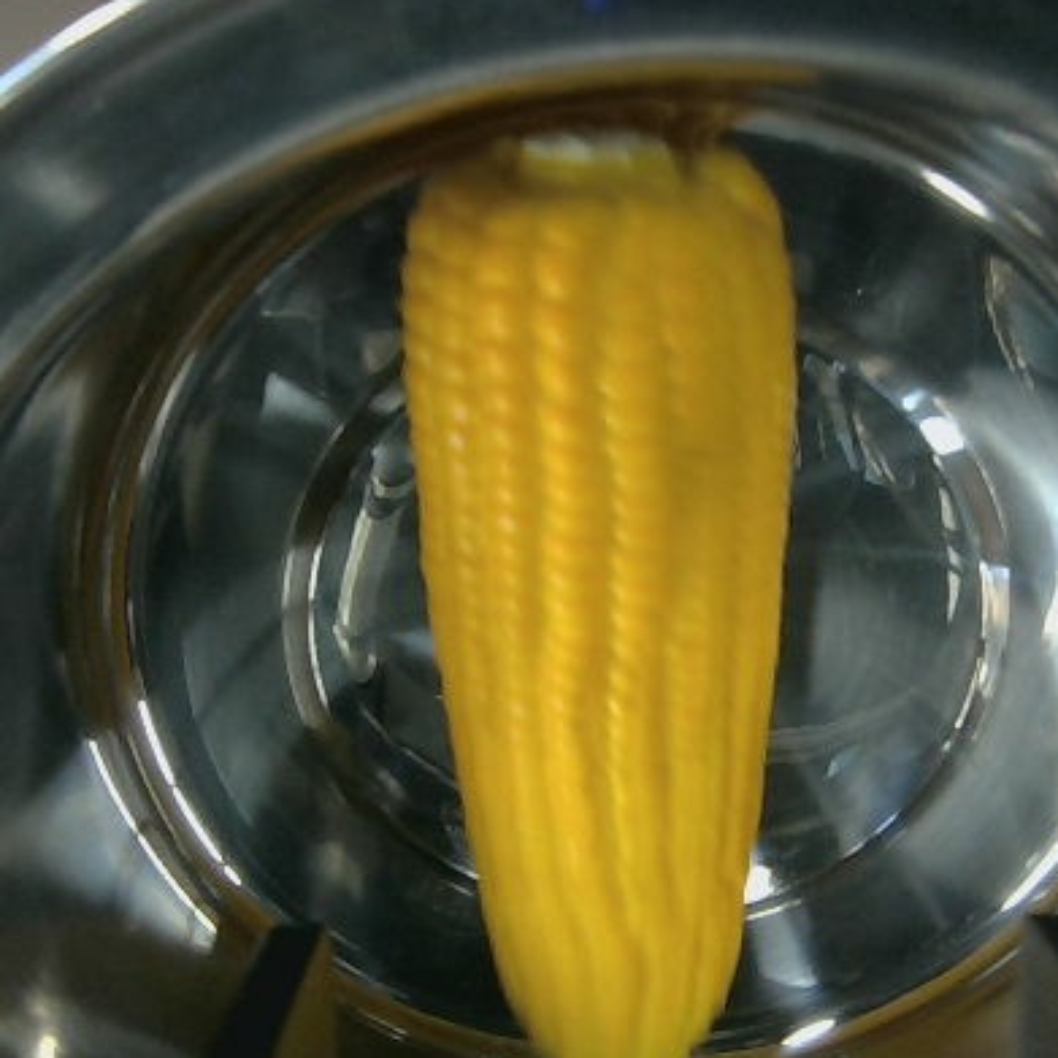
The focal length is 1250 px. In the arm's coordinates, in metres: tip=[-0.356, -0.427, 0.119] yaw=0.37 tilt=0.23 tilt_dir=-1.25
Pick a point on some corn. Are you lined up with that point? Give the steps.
Corn: pixel (596, 296)
Spot straight below the gripper: (658, 874)
Offset right in the image: about -0.009 m
Offset up in the image: about 0.082 m
Image right, in the arm's axes = (cos(yaw), sin(yaw)) = (cos(0.37), sin(0.37)) = (0.932, 0.362)
Image up, in the arm's axes = (-sin(yaw), cos(yaw)) = (-0.362, 0.932)
Move = offset right * image right + offset up * image up = -0.009 * (0.932, 0.362) + 0.082 * (-0.362, 0.932) = (-0.038, 0.073) m
Target = tip + move = (-0.356, -0.427) + (-0.038, 0.073) = (-0.394, -0.354) m
Distance to move = sqrt((-0.038)^2 + 0.073^2) = 0.082 m
Lined up (within 0.02 m)? 0.082 >= 0.02, so no
